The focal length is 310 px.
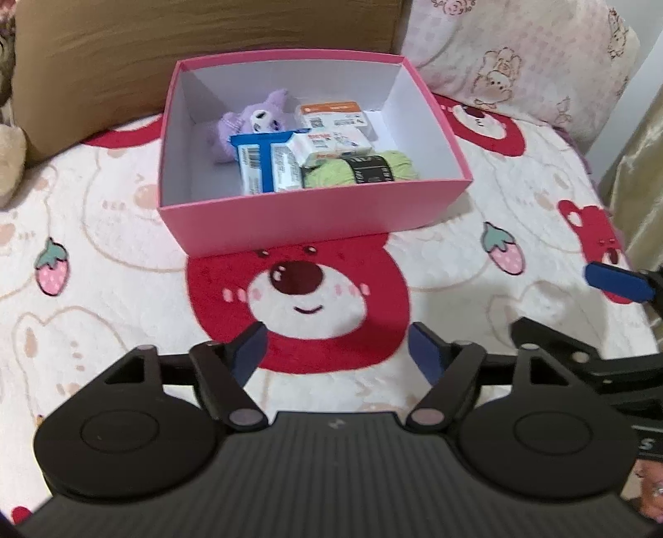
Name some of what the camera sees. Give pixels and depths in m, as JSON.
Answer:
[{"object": "box", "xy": [315, 224], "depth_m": 0.290}, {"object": "white card pack", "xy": [334, 116], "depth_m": 0.366}, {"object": "small white pack", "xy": [332, 145], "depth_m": 0.312}, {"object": "blanket", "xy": [124, 315], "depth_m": 0.260}, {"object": "purple plush", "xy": [257, 120], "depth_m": 0.331}, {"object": "blue-and-white packet", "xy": [265, 164], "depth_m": 0.318}]

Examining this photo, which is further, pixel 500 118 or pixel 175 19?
pixel 500 118

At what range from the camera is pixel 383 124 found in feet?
1.38

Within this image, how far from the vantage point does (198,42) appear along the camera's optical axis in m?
0.29

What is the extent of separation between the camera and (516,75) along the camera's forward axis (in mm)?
432

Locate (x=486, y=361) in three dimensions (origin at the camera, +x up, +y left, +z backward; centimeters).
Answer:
(-3.4, -4.8, -8.7)

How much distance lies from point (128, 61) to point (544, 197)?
659 mm

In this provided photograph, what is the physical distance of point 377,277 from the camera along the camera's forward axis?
33.0 cm

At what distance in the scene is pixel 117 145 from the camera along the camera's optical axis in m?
0.33

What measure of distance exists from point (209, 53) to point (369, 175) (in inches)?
10.35

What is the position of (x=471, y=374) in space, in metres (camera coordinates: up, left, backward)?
(-0.033, -0.039, -0.077)

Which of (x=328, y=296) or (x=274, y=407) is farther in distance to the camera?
(x=328, y=296)

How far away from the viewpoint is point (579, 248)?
40.6 centimetres

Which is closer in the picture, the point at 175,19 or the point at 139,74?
the point at 175,19

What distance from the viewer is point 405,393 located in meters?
0.28

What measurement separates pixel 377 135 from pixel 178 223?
0.977 feet

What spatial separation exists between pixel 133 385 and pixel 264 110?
346 mm

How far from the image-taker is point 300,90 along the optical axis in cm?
36.0
